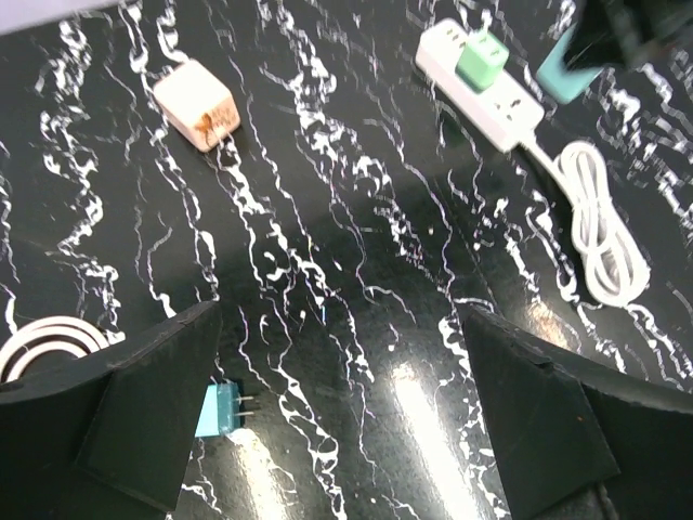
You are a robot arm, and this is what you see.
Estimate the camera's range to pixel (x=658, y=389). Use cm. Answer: 7.9
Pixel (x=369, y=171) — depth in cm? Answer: 45.2
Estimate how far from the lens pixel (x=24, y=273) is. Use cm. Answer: 41.2
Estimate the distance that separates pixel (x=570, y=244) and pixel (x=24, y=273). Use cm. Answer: 55.1
